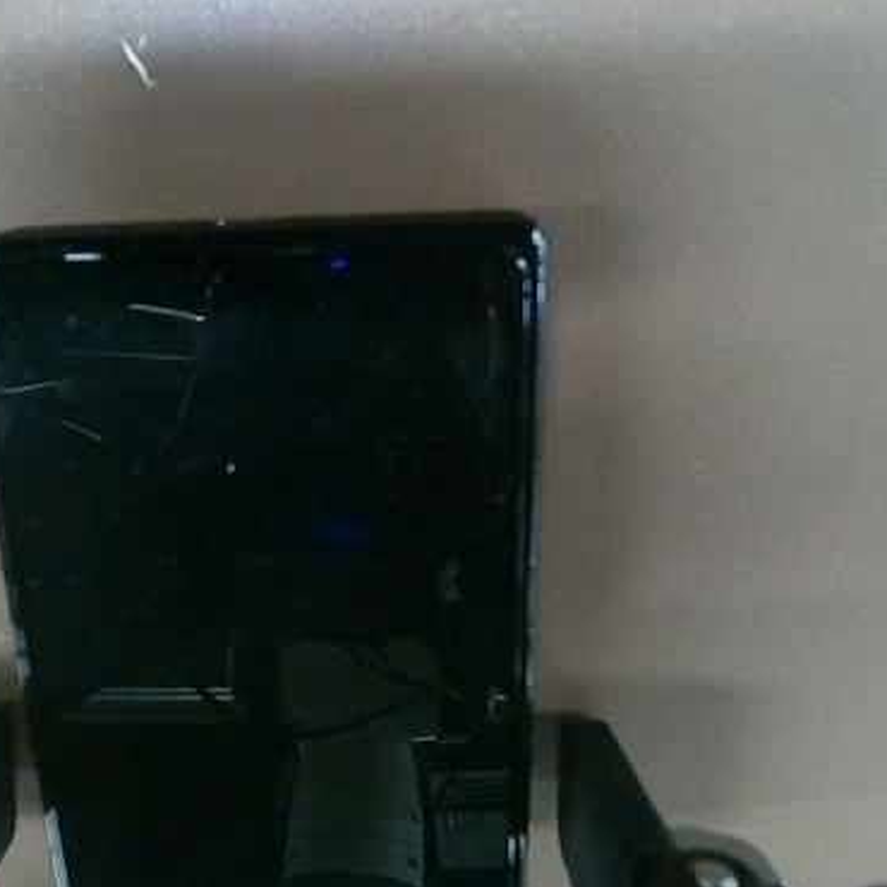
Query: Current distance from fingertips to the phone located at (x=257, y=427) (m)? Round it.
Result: Approx. 0.08m
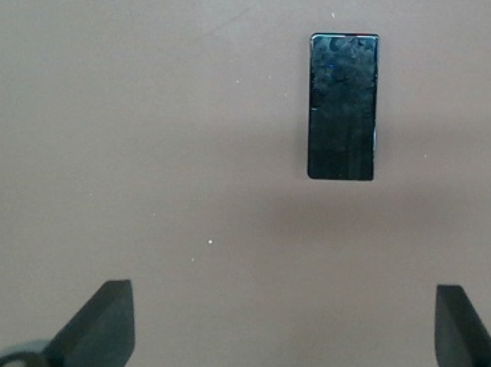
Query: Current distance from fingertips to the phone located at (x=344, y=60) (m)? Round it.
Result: Approx. 0.39m
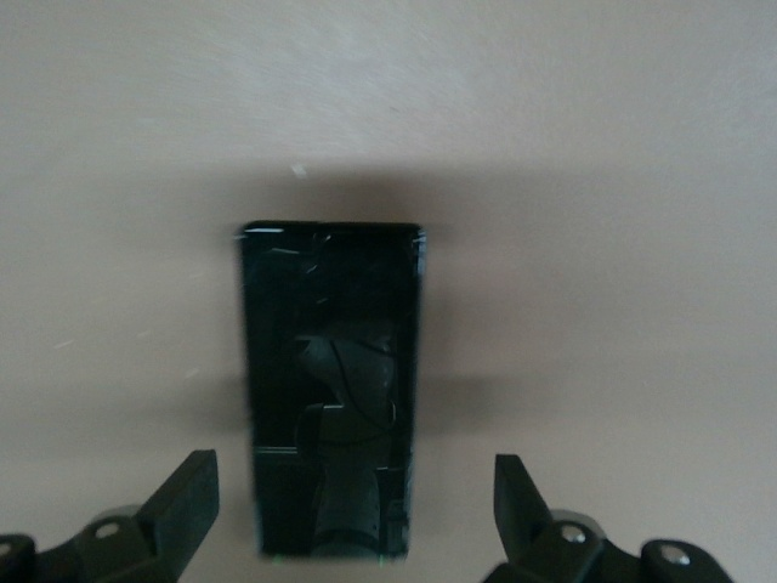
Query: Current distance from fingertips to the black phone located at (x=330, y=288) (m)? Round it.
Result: Approx. 0.06m
